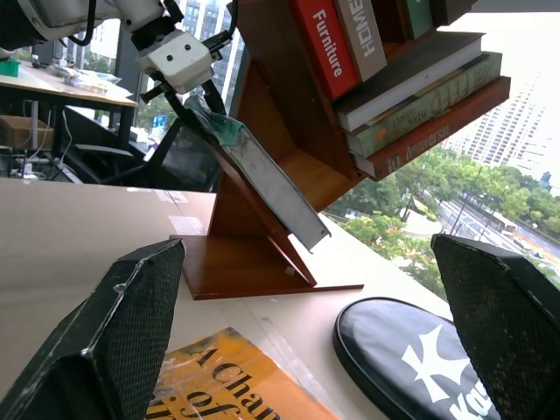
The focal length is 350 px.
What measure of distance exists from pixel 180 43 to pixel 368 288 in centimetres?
41.7

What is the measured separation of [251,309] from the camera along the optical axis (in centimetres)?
41.3

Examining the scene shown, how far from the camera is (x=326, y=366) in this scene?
0.35 metres

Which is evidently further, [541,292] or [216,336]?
[216,336]

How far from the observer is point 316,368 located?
345 mm

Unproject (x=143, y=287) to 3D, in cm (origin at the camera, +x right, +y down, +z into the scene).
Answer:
(-2.8, 1.7, 7.4)

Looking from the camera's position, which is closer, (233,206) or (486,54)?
(486,54)

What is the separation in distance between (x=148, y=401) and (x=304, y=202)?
0.27 metres

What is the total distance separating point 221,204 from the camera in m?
0.53

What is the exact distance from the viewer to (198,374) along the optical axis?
0.899 ft

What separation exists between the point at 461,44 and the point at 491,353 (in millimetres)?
413

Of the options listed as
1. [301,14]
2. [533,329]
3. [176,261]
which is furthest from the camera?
[301,14]

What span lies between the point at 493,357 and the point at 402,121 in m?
0.36

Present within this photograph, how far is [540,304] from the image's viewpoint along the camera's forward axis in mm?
62

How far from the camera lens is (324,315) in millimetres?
437

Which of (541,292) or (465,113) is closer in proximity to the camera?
(541,292)

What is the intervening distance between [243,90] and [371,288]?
1.148ft

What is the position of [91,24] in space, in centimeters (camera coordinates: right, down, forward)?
(-16.8, -17.0, 31.2)

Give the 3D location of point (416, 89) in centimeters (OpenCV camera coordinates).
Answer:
(16.0, -13.7, 39.0)

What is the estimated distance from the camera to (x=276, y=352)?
13.83 inches

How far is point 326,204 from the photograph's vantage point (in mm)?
437

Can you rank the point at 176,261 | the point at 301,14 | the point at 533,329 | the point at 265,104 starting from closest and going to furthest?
the point at 533,329 < the point at 176,261 < the point at 301,14 < the point at 265,104

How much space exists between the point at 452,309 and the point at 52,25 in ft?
1.29
